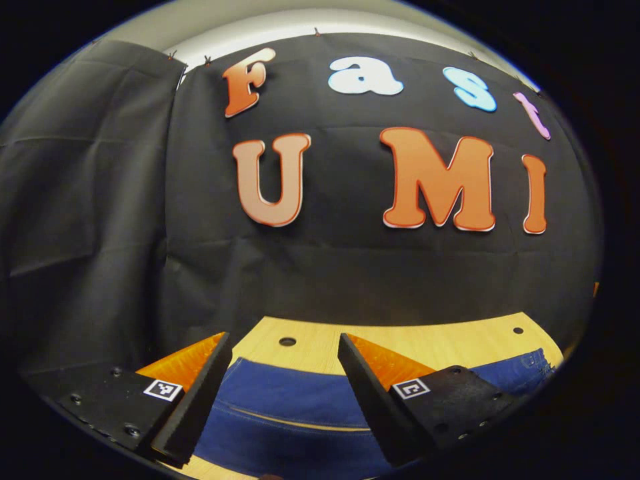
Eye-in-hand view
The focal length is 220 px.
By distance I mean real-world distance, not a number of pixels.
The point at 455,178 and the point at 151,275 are 1.017 metres apart.
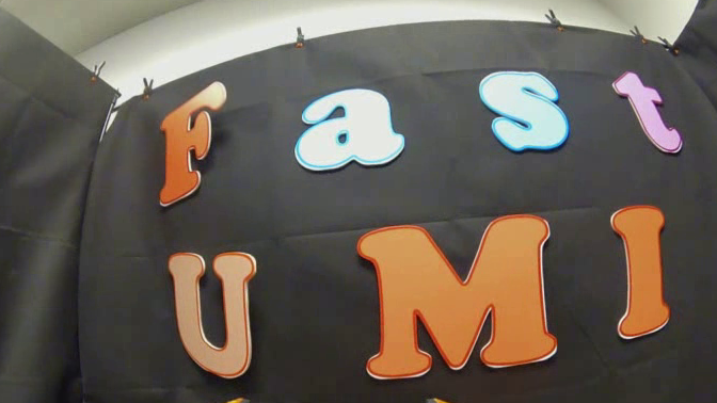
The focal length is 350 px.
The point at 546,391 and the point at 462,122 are 0.636 metres apart.
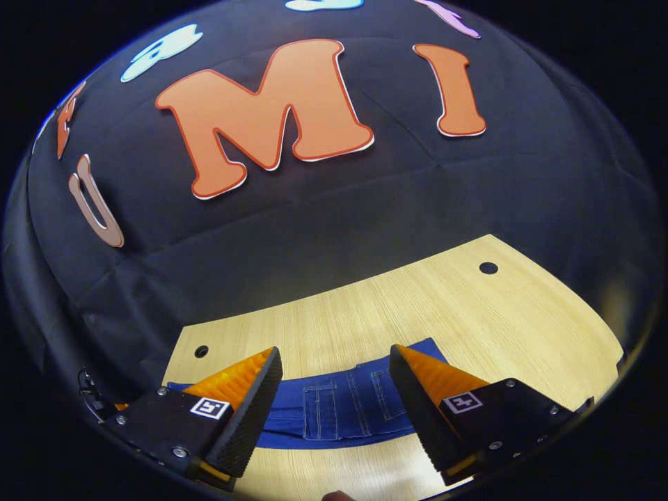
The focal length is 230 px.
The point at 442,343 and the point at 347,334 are 0.196 metres apart.
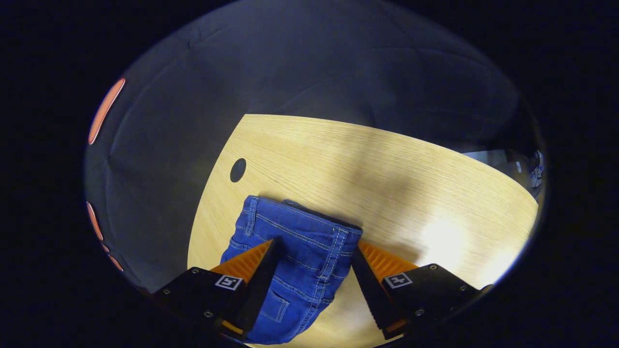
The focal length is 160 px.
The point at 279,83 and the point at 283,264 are 0.425 metres apart.
